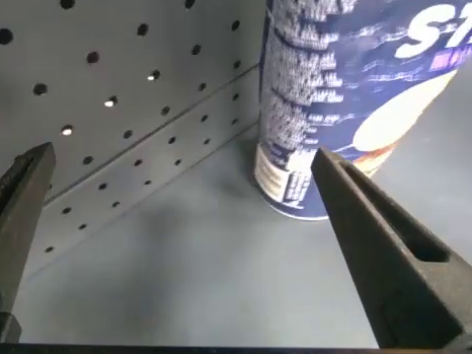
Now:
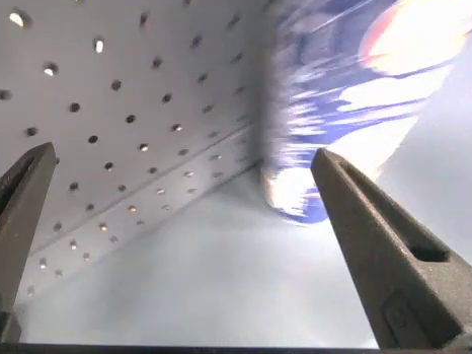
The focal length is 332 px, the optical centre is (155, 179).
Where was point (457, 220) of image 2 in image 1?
out of view
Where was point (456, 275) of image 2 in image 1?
on the gripper
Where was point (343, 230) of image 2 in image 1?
on the gripper
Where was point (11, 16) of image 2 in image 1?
out of view
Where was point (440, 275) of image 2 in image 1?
on the gripper
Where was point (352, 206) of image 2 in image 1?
on the gripper
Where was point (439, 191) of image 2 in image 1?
out of view
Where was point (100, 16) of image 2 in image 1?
out of view
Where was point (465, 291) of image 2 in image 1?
on the gripper
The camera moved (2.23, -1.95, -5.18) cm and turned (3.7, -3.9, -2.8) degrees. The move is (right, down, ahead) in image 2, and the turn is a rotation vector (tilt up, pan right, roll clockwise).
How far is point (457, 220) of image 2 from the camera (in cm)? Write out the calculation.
In image 1: out of view, so can't triangulate
Depth by eye ≈ 23.7 cm
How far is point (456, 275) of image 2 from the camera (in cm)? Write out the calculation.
In image 1: it moves with the camera, so can't triangulate
Depth by eye ≈ 7.2 cm
